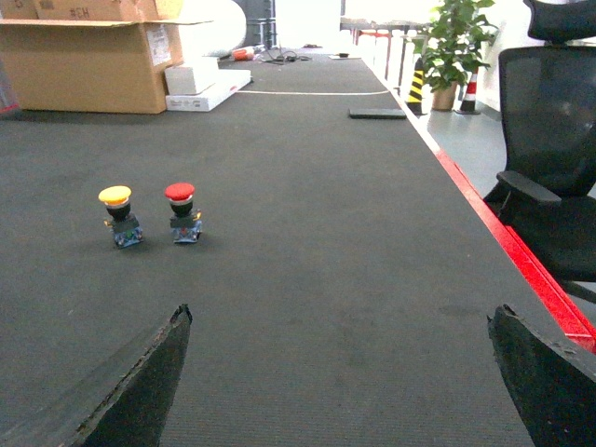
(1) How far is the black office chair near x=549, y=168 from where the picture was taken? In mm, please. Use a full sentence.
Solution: Relative to the camera, the black office chair near x=549, y=168 sits at a depth of 1426 mm.
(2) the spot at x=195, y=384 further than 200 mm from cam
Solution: Yes
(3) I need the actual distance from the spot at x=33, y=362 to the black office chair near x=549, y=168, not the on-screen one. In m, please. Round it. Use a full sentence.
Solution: A string stretched from the spot at x=33, y=362 to the black office chair near x=549, y=168 would measure 1.65 m.
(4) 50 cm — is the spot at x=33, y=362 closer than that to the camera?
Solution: Yes
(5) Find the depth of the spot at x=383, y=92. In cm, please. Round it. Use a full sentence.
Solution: The camera sees the spot at x=383, y=92 at a depth of 143 cm.
